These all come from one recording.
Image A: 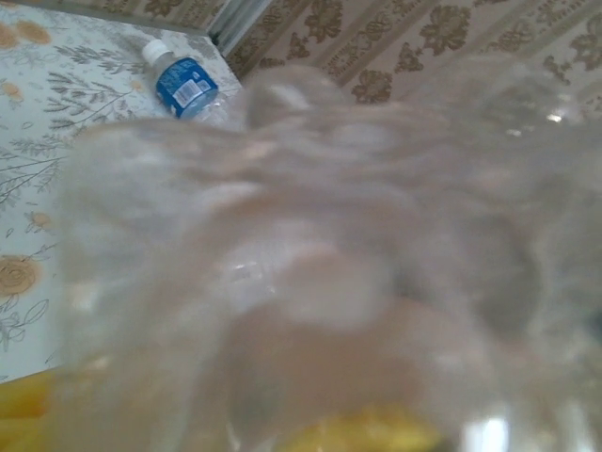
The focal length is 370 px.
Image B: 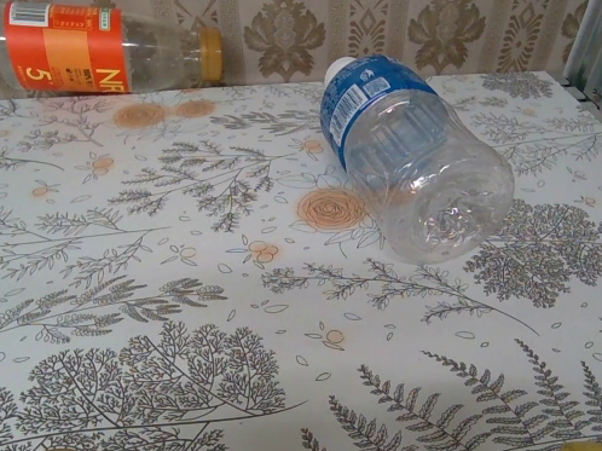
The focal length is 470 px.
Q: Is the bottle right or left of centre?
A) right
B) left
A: A) right
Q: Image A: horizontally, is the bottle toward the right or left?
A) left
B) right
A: A) left
